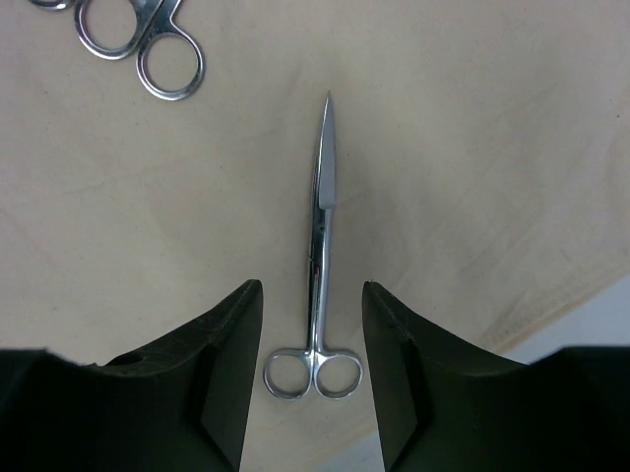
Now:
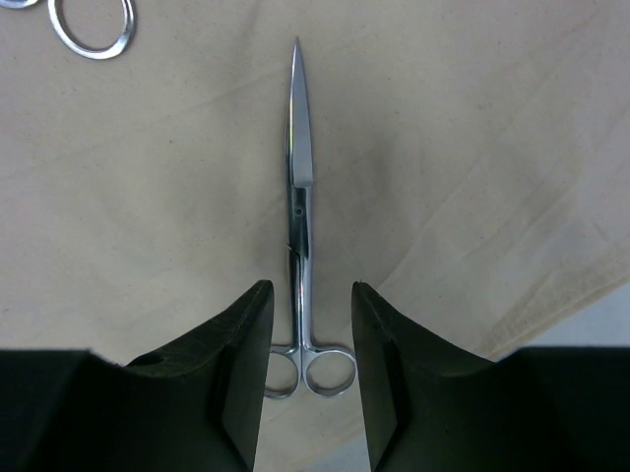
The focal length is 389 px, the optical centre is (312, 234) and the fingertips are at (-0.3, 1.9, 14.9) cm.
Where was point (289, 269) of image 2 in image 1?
[308, 280]
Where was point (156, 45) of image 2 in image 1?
[218, 91]
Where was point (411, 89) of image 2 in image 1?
[416, 135]
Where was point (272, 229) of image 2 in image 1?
[296, 244]
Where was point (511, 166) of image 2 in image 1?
[493, 199]
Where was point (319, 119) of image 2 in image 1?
[342, 154]
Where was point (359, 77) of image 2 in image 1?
[376, 123]
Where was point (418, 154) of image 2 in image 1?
[420, 186]
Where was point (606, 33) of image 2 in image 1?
[562, 101]
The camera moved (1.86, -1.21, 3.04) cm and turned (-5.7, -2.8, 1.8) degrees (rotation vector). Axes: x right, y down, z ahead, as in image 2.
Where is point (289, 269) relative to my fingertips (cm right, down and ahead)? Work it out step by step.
Same point in image 1: (308, 280)
Lens distortion: small
With the camera's turn undone = (308, 280) rotated by (5.7, 2.8, -1.8) degrees = (328, 241)
Disparity in x = 328 - 289 = 39 px
Pixels from centre = 328 - 312 = 16 px
Depth = (focal length * move right - pixels from centre * move ahead) / disparity = (389 * 1.86 - 16 * 3.04) / 39 = (723.54 - 48.64) / 39 = 674.9 / 39 = 17.3 cm
Right of the camera = (x - centre x) * depth / focal length = (289 - 312) * 17.3 / 389 = -1.0 cm
Down from the camera = (y - centre y) * depth / focal length = (269 - 234) * 17.3 / 389 = 1.6 cm
From the fingertips = (right, down, depth) - fingertips = (-1.0, 1.6, 17.3) - (-0.3, 1.9, 14.9) = (-0.7, -0.3, 2.4) cm
Between the fingers? no
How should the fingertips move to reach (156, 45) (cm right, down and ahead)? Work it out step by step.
Same point in image 1: (218, 91)
Lens distortion: small
With the camera's turn undone = (218, 91) rotated by (5.7, 2.8, -1.8) degrees = (229, 50)
Disparity in x = 229 - 156 = 73 px
Pixels from centre = 229 - 312 = -83 px
Depth = (focal length * move right - pixels from centre * move ahead) / disparity = (389 * 1.86 - (-83) * 3.04) / 73 = (723.54 - (-252.32)) / 73 = 975.86 / 73 = 13.4 cm
Right of the camera ~ -5.5 cm
Down from the camera ~ -6.6 cm
From the fingertips = (right, down, depth) - fingertips = (-5.5, -6.6, 13.4) - (-0.3, 1.9, 14.9) = (-5.2, -8.5, -1.5) cm
Between the fingers? no
